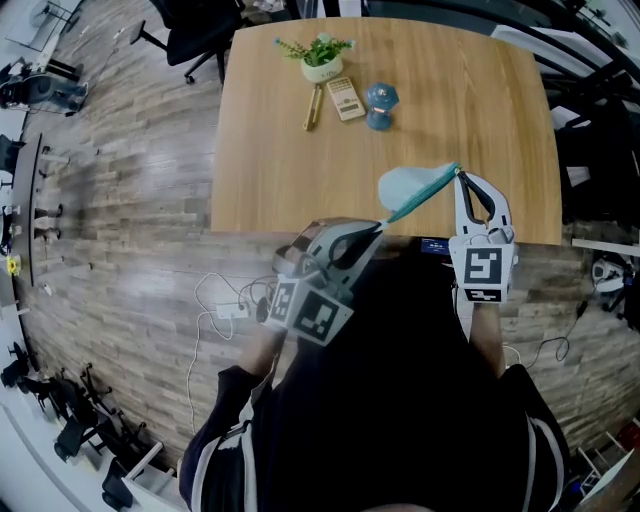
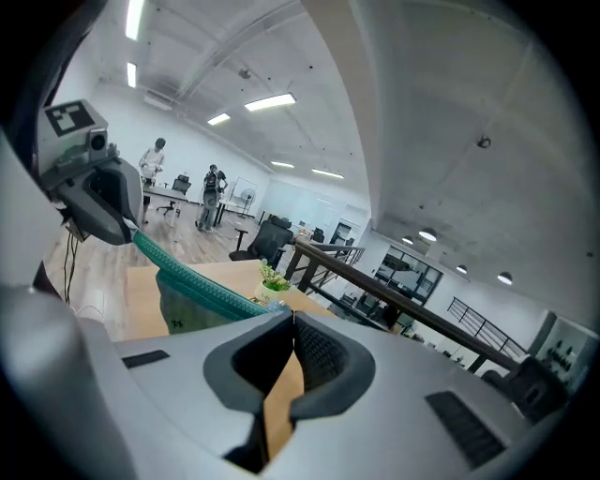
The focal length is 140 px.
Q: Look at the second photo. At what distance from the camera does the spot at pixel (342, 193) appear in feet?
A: 16.9 ft
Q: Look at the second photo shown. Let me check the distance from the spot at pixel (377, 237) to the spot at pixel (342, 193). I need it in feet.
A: 9.7 ft
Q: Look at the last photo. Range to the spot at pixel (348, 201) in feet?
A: 16.8 ft
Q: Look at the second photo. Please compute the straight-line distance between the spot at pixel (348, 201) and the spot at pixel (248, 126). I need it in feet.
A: 14.4 ft
